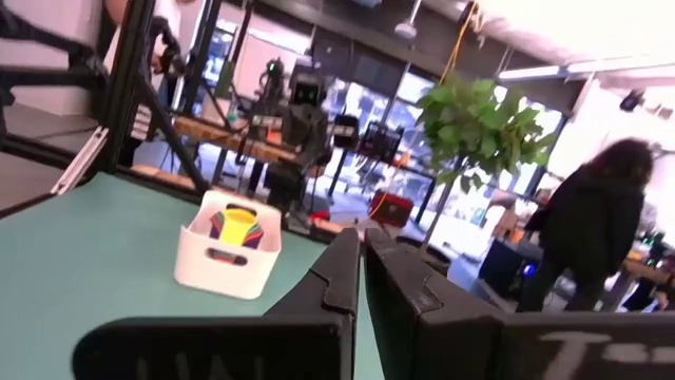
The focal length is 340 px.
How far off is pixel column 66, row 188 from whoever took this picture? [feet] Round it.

Roughly 2 feet from the viewpoint.

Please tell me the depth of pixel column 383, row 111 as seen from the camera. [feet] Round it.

Looks like 13 feet.

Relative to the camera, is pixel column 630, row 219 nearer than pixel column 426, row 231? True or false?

True.

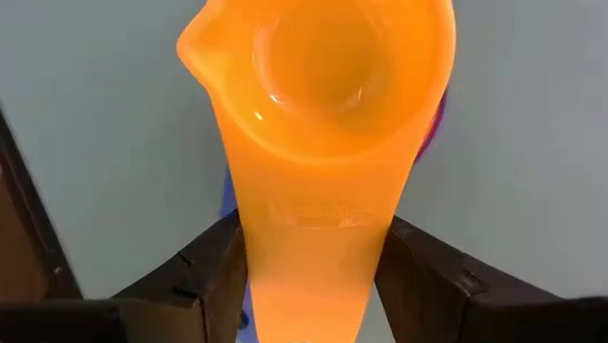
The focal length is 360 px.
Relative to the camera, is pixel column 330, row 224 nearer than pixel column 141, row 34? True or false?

True.

